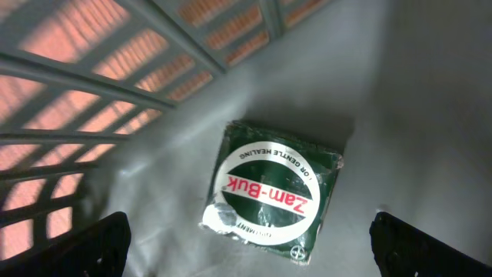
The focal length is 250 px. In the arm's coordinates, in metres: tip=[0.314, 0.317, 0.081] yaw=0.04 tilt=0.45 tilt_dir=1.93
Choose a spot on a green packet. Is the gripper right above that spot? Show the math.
Green packet: pixel (275, 172)
Spot straight below the gripper: (257, 198)
Offset right in the picture ≈ 0.010 m
Offset up in the picture ≈ 0.015 m
Picture right, in the arm's axes = (cos(yaw), sin(yaw)) = (cos(0.04), sin(0.04)) = (0.999, 0.040)
Picture up, in the arm's axes = (-sin(yaw), cos(yaw)) = (-0.040, 0.999)
Move = offset right × picture right + offset up × picture up = 0.010 × (0.999, 0.040) + 0.015 × (-0.040, 0.999) = (0.009, 0.015) m
Target = tip + move = (0.314, 0.317) + (0.009, 0.015) = (0.323, 0.332) m
Length of the move = √(0.009² + 0.015²) = 0.017 m
Lined up (within 0.02 m)? 0.017 < 0.02, so yes
